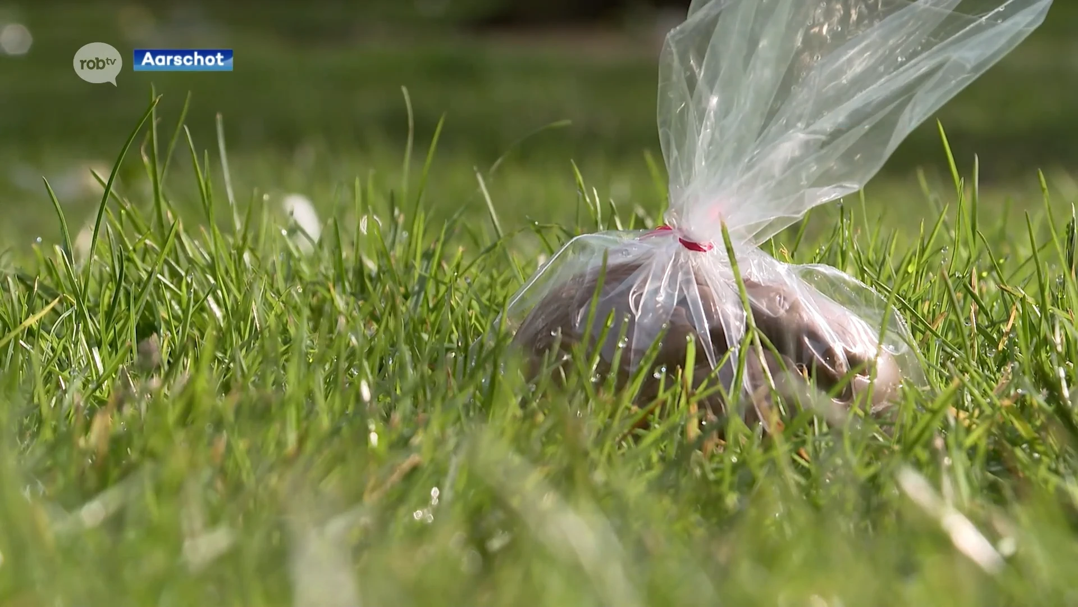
- depth order the point at column 434, row 507 vs the point at column 891, row 102 - farther: The point at column 891, row 102.
- the red twist tie at pixel column 686, row 242 depth estimate: 24 inches.
- the point at column 366, row 278 camera distance: 27 inches.
- the point at column 672, row 317 depth from viewpoint: 23 inches.
- estimated 3D distance, the point at column 366, row 278 to the point at column 891, row 102: 8 inches.
